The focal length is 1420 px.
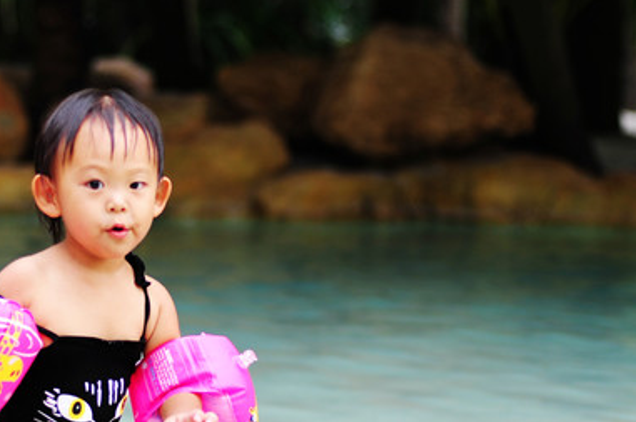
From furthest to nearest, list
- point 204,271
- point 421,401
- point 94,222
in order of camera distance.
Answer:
point 204,271 → point 421,401 → point 94,222

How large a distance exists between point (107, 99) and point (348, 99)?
9.36m

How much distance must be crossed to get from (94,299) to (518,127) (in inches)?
392

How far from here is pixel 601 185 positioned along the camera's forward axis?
11.5m

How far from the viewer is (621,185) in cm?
1142

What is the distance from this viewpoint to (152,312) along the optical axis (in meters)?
2.73

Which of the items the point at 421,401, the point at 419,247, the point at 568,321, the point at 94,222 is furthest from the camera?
the point at 419,247

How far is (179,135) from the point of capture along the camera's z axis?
12.0 m

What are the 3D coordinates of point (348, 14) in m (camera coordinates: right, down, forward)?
(0.49, -3.23, 23.65)

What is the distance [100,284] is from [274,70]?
1057 cm

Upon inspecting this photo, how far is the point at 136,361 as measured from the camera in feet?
8.84

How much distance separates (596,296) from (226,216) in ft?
14.6

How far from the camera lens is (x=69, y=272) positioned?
8.61 ft

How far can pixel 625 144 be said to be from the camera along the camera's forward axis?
1422cm

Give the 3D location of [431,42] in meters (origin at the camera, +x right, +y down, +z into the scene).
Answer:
(0.95, -1.42, 12.19)

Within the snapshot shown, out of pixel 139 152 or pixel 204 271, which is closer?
pixel 139 152

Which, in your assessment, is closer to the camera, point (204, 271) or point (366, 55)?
point (204, 271)

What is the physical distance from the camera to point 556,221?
37.2 feet

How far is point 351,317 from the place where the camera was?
6.70m

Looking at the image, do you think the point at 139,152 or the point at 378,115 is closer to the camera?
the point at 139,152

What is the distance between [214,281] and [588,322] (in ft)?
6.64

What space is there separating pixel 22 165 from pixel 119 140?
946 centimetres

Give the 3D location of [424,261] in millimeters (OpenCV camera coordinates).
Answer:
(662, 312, 8900)
